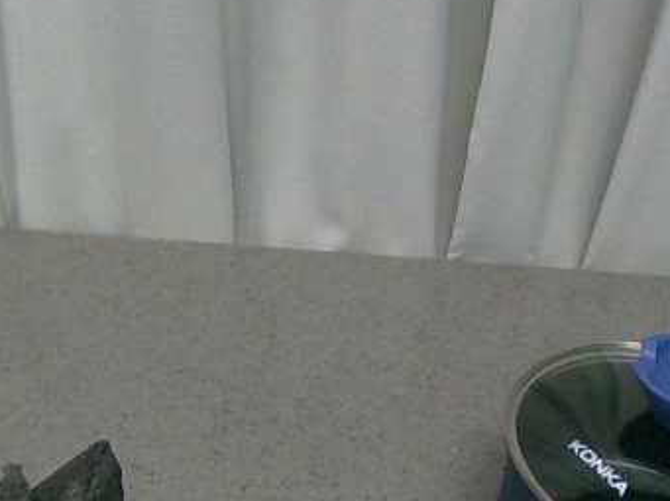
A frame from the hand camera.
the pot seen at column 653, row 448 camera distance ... 0.394 m
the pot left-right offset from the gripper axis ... Right: 0.133 m
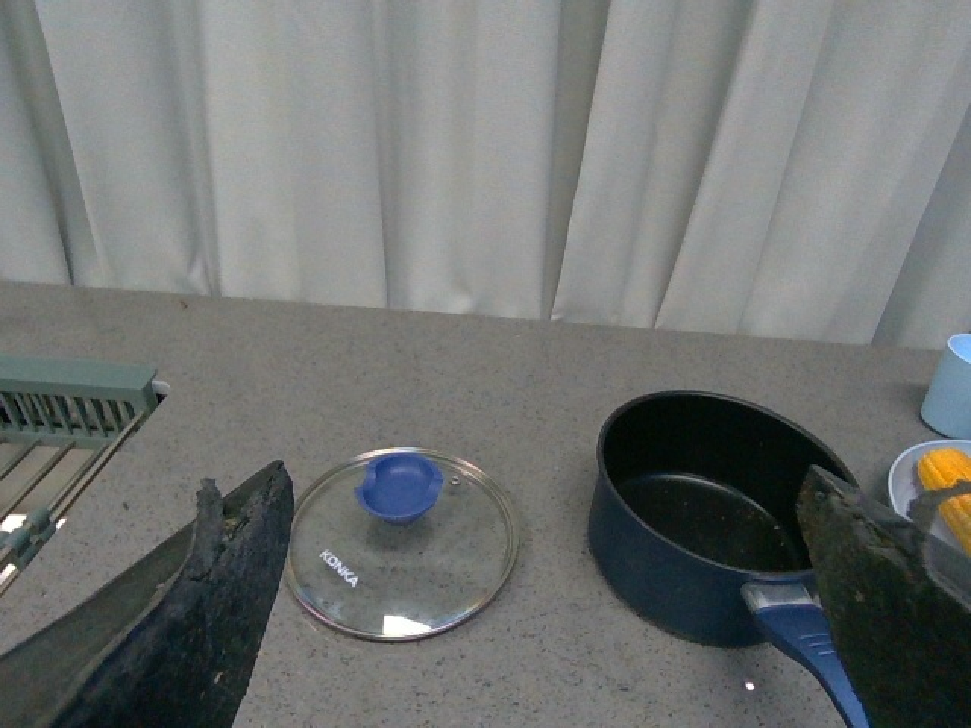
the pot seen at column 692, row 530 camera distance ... 0.460 m
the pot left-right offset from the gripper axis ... Right: 0.148 m
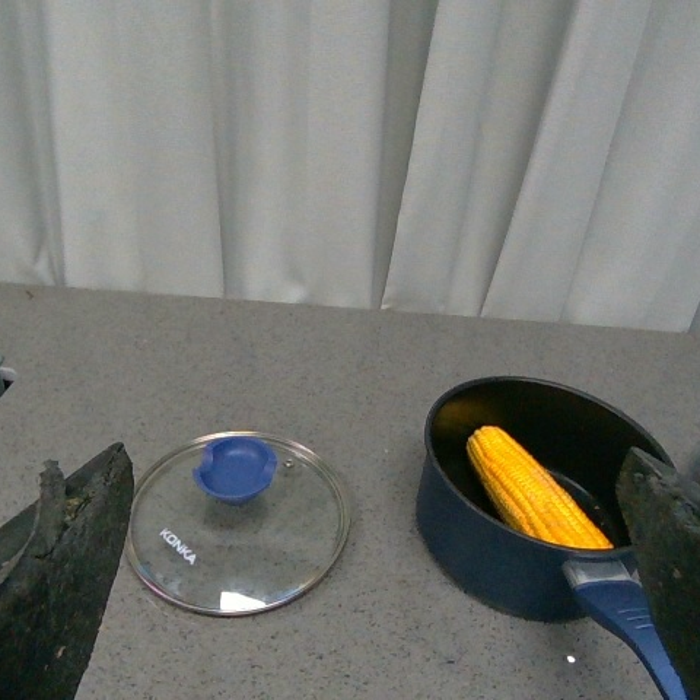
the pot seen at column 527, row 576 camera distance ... 0.359 m
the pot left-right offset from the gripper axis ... Right: 0.120 m
